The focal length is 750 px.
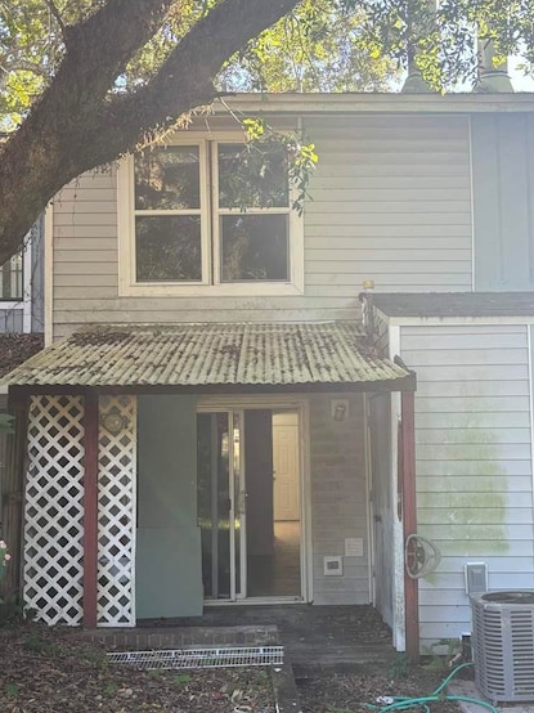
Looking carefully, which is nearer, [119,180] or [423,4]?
[423,4]

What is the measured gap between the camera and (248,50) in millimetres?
7813

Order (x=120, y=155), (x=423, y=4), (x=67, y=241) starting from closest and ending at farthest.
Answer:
(x=120, y=155)
(x=423, y=4)
(x=67, y=241)

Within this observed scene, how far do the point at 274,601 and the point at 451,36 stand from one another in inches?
251

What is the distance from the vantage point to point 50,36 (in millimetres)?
9157

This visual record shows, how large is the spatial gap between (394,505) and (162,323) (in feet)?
11.6

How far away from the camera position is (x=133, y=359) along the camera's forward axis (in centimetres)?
741

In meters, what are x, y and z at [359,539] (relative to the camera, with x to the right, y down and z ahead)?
(1.08, 2.14, 8.67)

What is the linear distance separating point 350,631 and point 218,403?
3000mm

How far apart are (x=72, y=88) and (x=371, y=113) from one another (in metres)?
4.46

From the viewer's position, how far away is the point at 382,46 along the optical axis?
24.9ft

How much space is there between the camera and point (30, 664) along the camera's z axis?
19.3 ft

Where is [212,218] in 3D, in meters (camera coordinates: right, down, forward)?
(-0.62, -1.60, 8.87)

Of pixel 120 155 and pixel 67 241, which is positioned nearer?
pixel 120 155

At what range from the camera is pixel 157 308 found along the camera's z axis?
880cm

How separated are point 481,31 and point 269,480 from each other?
572cm

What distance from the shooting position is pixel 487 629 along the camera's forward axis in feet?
18.3

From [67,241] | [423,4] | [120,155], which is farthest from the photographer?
[67,241]

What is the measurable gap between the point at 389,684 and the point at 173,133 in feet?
20.5

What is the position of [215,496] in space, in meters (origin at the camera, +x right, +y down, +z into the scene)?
(-0.61, 1.65, 8.85)

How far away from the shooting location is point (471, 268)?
8.76m

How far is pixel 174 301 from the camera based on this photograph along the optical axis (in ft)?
28.9

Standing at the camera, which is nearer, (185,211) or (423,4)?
(423,4)
